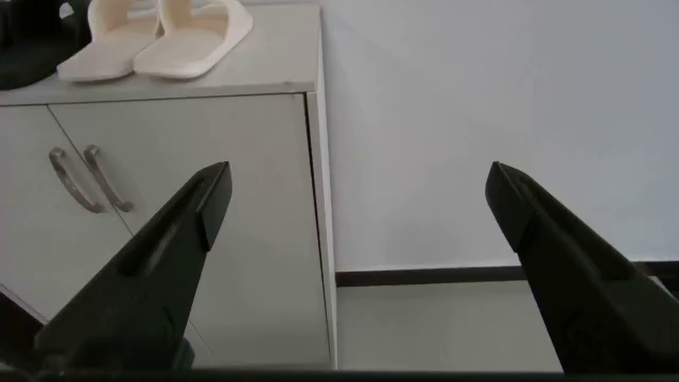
### Point (202,155) — depth, in mm? Tell me briefly.
The range from the camera to point (202,155) is 378 mm.

